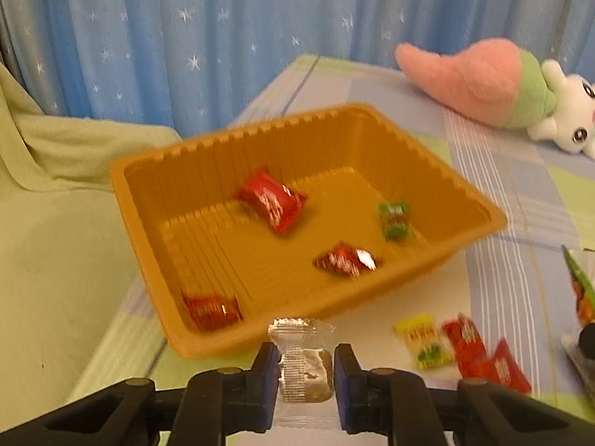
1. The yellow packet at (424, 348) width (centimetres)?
roughly 2.8 cm
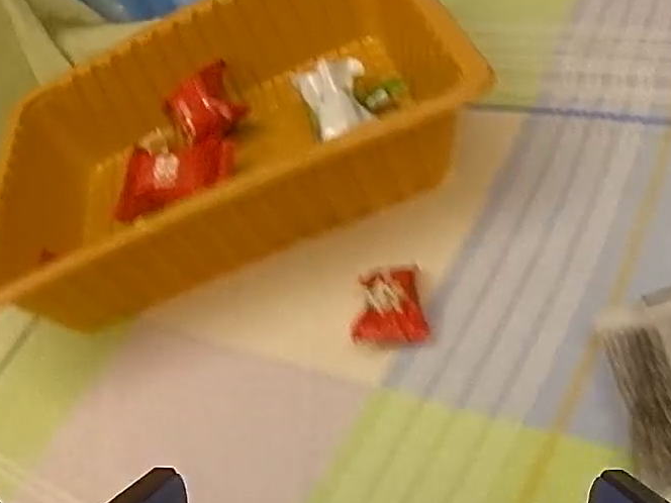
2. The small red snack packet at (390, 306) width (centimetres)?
roughly 2.7 cm
